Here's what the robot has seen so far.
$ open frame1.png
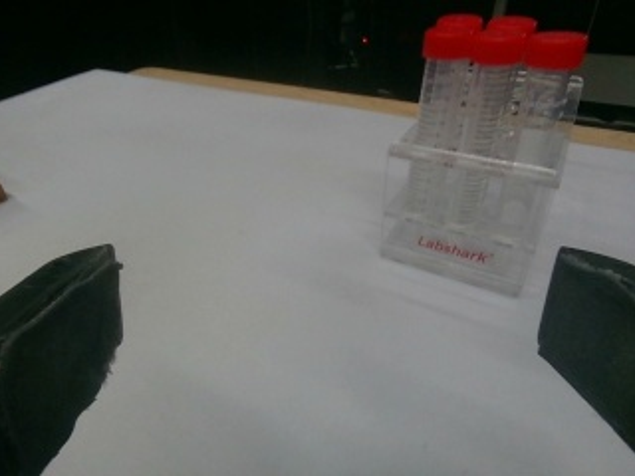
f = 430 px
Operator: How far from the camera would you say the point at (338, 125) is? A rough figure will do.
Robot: Roughly 44cm.
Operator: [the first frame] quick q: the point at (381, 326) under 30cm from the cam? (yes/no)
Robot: Yes.
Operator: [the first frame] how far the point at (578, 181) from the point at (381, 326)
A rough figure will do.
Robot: Roughly 22cm.
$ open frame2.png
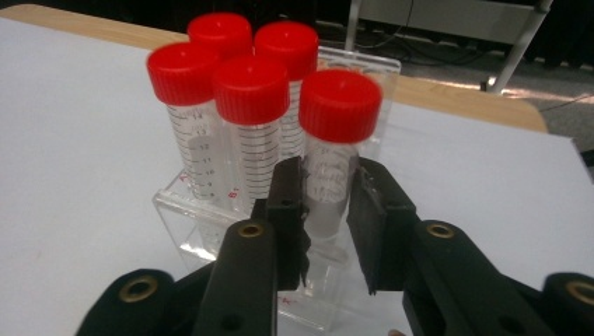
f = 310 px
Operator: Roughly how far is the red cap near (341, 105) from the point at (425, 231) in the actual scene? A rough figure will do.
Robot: Roughly 3cm.
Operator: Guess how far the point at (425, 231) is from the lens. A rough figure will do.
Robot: Roughly 7cm.
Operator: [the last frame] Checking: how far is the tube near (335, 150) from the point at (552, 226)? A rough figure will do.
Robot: Roughly 21cm.
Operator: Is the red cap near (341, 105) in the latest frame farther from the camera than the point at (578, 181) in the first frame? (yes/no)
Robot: No.
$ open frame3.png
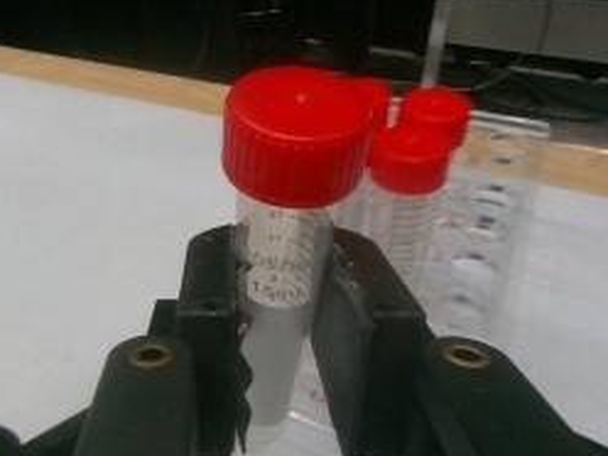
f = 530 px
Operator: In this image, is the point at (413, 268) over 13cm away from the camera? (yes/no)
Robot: Yes.
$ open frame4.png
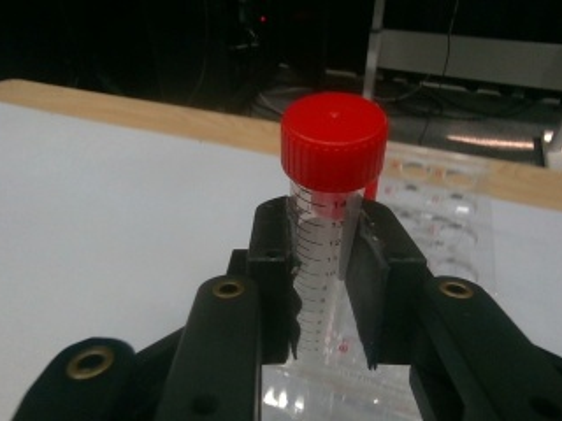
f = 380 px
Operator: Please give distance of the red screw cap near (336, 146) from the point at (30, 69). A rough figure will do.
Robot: Roughly 155cm.
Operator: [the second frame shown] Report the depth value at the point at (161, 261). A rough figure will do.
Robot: Roughly 18cm.
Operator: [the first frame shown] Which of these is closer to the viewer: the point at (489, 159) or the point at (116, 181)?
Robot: The point at (489, 159).
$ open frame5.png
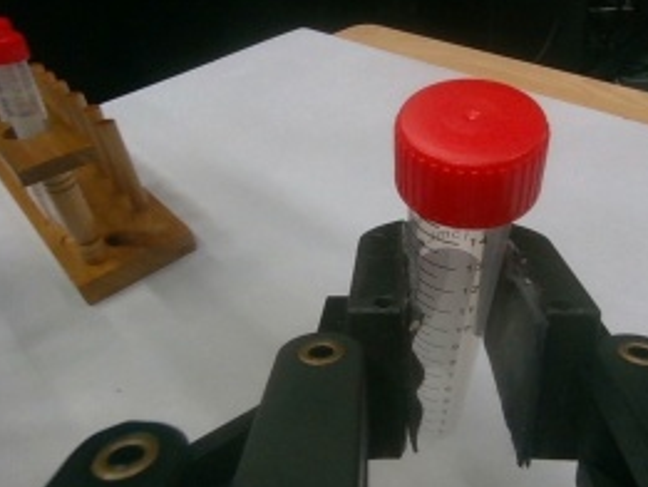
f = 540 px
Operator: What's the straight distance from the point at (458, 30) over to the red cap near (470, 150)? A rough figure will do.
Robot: Roughly 167cm.
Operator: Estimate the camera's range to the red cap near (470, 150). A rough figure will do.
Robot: Roughly 6cm.
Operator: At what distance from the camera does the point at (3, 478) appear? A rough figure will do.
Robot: Roughly 24cm.
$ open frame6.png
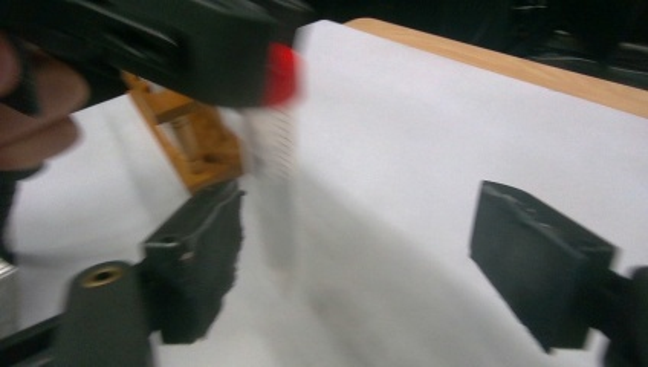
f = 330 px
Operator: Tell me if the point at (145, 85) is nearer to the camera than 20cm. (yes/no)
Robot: No.
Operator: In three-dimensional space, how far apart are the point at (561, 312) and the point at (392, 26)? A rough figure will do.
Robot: Roughly 61cm.
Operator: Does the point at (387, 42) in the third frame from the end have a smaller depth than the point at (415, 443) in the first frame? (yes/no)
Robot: No.
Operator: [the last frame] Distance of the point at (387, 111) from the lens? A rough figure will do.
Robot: Roughly 36cm.
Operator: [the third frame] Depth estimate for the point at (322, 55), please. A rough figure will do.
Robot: Roughly 212cm.
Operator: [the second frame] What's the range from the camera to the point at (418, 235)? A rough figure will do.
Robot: Roughly 7cm.
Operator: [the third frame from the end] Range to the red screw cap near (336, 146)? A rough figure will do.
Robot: Roughly 6cm.
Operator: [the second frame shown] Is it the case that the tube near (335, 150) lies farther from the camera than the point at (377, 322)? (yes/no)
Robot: No.
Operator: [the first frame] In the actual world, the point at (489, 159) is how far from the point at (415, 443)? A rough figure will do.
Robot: Roughly 13cm.
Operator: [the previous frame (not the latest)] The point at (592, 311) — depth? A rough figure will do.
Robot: Roughly 7cm.
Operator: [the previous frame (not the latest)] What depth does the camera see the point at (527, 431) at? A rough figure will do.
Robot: Roughly 8cm.
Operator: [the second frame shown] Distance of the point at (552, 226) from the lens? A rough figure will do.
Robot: Roughly 20cm.
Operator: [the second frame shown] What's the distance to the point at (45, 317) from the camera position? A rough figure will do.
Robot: Roughly 15cm.
